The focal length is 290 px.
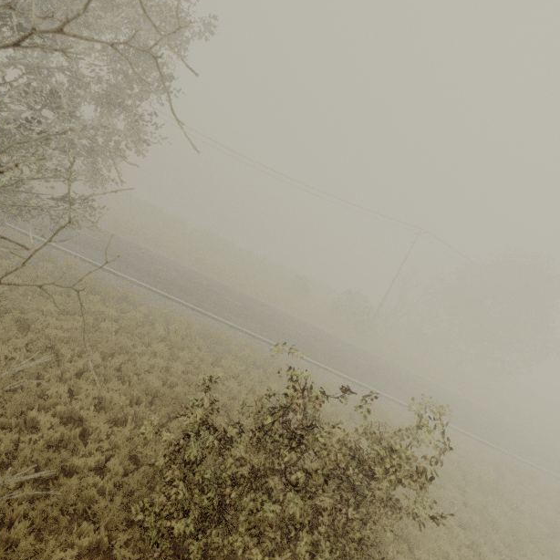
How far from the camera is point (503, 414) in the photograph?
85.6ft

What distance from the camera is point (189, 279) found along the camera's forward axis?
817 inches

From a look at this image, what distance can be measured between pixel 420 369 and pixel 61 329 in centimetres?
2824

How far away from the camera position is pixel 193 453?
17.4ft

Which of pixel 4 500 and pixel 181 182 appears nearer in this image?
pixel 4 500

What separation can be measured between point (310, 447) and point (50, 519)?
5021 mm

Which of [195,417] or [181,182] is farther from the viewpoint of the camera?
[181,182]

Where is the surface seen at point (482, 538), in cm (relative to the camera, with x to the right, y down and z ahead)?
(708, 903, 1011)

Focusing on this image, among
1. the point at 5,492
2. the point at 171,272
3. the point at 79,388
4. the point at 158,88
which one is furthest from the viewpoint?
the point at 171,272

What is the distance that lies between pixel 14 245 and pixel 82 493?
44.1 ft

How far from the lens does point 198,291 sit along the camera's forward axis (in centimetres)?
1941

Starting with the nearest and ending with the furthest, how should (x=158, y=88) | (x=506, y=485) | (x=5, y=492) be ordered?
(x=5, y=492)
(x=158, y=88)
(x=506, y=485)

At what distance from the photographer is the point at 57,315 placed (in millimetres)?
10692

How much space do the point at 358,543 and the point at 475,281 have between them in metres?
31.2

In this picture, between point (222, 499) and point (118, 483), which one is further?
point (118, 483)

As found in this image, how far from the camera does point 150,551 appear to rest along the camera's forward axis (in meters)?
5.68

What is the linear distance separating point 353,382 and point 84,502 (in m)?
14.4

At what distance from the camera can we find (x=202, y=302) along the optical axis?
714 inches

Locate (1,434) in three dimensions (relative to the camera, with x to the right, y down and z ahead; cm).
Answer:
(-600, 333, 633)

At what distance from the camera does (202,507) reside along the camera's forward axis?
5.51m

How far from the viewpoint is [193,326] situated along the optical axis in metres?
14.4
